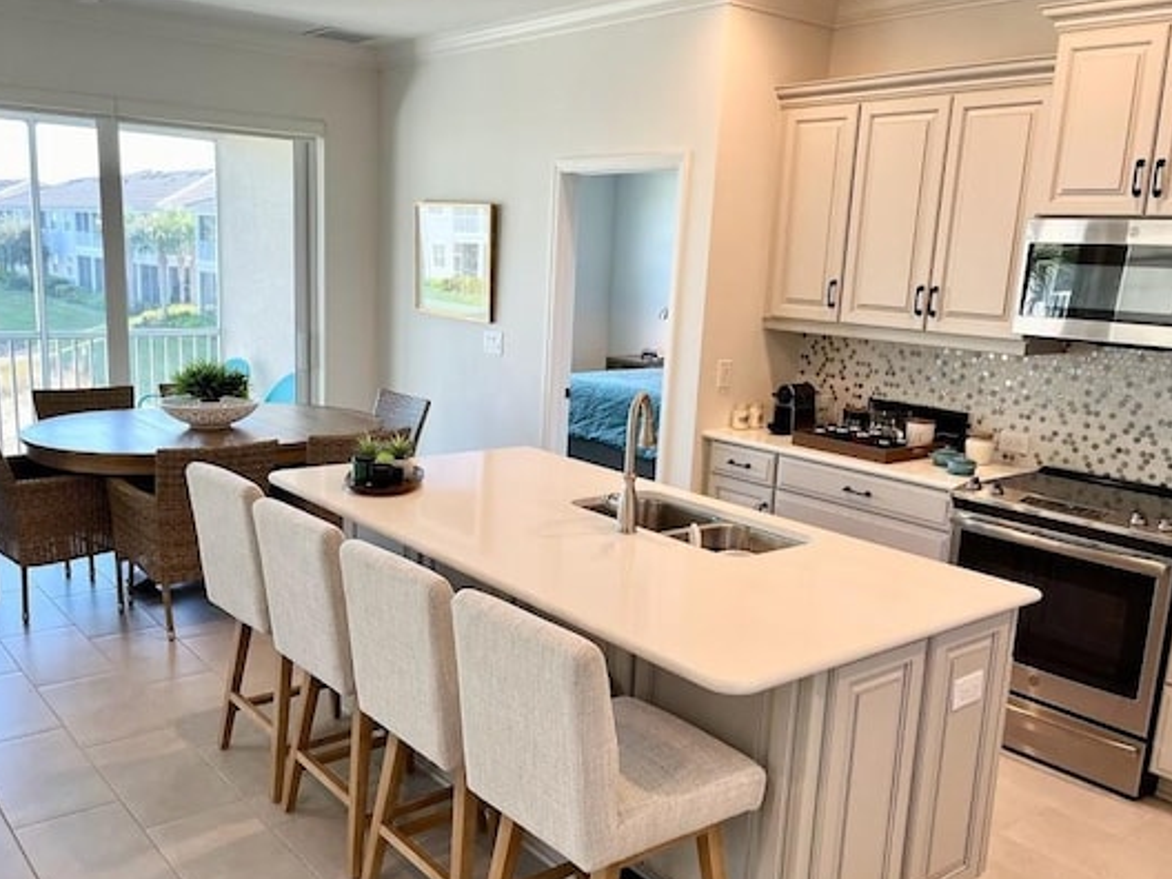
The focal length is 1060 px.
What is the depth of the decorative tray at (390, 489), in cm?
322.7
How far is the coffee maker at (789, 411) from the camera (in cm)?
475.4
